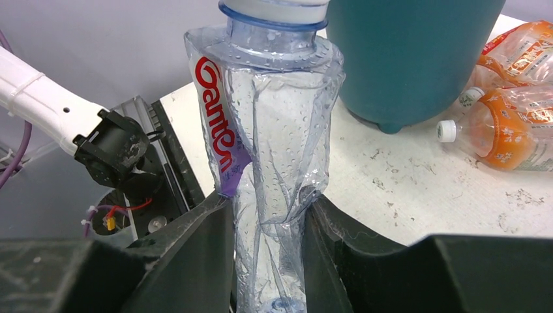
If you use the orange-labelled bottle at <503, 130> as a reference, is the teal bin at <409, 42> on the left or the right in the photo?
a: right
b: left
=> b
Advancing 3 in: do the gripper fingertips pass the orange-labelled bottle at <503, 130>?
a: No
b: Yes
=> a
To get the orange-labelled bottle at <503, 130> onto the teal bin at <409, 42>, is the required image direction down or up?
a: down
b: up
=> b
